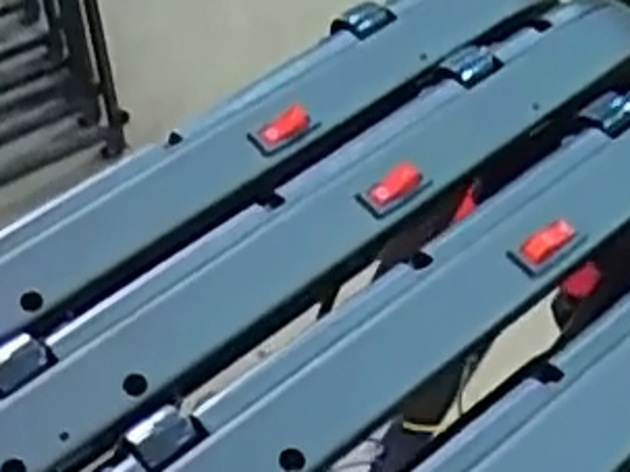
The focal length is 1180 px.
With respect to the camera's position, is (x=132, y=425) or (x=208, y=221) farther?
(x=208, y=221)

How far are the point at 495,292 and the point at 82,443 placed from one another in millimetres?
157

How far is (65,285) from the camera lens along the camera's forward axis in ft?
1.432

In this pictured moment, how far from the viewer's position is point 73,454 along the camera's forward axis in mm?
384

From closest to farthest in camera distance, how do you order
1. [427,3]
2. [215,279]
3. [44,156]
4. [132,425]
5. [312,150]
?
[132,425], [215,279], [312,150], [427,3], [44,156]

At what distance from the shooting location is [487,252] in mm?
442

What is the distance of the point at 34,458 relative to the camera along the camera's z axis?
0.379 metres

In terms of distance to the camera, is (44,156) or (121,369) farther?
(44,156)

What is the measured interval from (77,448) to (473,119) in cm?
21.2

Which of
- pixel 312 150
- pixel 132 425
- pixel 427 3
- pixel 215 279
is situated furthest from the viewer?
pixel 427 3

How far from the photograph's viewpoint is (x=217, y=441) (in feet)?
1.260

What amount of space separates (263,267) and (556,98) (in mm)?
149

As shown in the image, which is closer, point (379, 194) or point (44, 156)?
point (379, 194)

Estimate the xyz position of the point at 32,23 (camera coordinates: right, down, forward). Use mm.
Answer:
(-532, -401, 2172)

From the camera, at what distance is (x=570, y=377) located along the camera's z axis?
40.6 centimetres

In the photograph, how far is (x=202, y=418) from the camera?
1.280 ft

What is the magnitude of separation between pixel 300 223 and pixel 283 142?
47mm

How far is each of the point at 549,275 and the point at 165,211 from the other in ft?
0.481

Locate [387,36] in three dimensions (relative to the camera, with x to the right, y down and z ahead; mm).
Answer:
(32, -90, 535)

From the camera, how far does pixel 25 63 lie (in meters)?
2.020

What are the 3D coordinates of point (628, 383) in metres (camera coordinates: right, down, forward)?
(0.103, 0.049, 0.407)

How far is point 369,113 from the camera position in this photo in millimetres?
492

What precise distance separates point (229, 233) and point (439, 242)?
7.8 cm
